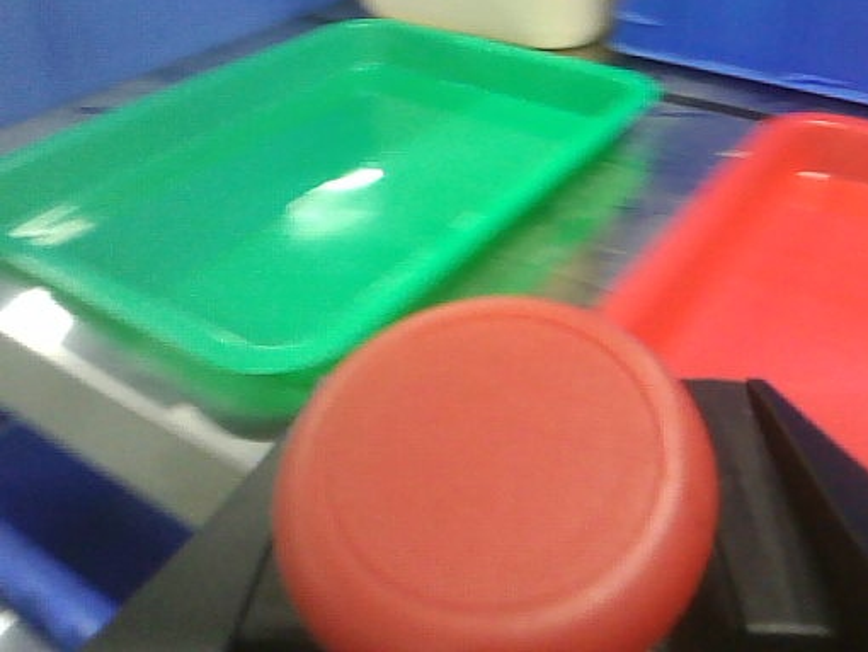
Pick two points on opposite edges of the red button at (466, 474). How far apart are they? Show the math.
Physical size ~ 3.9 cm
Edge pixels: (278, 474), (715, 474)
Apparent size = 715 - 278 = 437 px
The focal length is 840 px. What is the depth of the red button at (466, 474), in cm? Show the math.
Distance = focal length * physical size / apparent size = 840 * 3.9 / 437 = 7.5 cm
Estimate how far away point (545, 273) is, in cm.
40.6
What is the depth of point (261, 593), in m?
0.074
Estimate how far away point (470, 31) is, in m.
0.673
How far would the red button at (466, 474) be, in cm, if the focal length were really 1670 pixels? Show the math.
Distance = focal length * physical size / apparent size = 1670 * 3.9 / 437 = 14.9 cm
